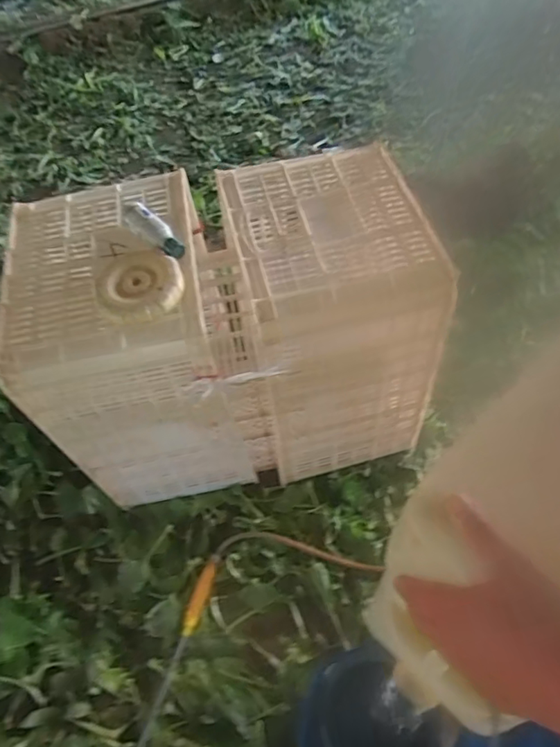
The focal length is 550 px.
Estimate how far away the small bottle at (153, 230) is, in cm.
87.3
